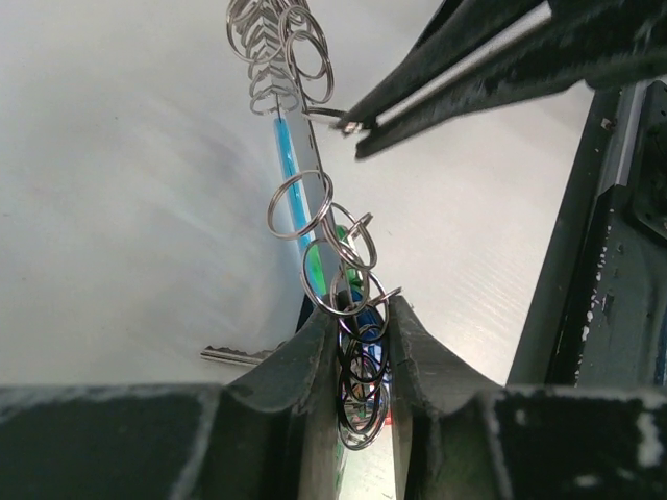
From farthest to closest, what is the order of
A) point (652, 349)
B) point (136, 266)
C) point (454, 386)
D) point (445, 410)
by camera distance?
point (652, 349) > point (136, 266) > point (454, 386) > point (445, 410)

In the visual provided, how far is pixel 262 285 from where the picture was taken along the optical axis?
23.6cm

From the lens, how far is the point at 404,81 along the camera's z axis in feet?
0.38

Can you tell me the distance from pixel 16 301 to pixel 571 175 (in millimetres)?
370

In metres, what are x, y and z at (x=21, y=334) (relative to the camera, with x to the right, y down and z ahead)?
(-0.131, 0.036, 0.199)

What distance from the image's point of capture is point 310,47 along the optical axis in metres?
0.32

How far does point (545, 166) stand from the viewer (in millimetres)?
336

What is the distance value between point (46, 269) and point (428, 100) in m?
0.19

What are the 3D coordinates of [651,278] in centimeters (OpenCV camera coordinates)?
(23.5, 2.1, 31.0)

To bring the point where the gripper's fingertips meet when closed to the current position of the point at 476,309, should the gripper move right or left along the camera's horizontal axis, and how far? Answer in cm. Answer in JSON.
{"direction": "right", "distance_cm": 7.6}

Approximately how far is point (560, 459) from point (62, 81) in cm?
29.9

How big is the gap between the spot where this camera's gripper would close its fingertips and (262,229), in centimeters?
11.6

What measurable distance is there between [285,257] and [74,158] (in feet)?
0.39

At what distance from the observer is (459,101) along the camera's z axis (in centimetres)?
11.0

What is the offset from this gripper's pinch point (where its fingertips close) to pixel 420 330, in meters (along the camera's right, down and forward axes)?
(0.011, 0.002, -0.038)

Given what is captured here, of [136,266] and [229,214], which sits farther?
[229,214]

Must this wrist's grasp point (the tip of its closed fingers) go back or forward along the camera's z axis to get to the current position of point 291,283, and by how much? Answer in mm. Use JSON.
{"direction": "forward", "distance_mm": 92}

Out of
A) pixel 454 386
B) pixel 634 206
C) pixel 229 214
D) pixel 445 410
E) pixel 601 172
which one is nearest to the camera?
pixel 445 410

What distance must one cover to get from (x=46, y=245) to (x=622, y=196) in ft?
1.26

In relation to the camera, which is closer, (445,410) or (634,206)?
(445,410)

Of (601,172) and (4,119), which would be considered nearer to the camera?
(4,119)

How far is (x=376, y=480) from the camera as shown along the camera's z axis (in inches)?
8.25

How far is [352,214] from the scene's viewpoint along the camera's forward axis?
0.886 feet

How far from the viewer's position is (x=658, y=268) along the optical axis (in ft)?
1.03

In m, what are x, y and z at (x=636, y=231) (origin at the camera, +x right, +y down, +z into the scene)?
(0.233, -0.014, 0.325)

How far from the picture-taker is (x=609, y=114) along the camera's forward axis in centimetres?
40.7

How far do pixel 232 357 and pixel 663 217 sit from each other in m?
0.34
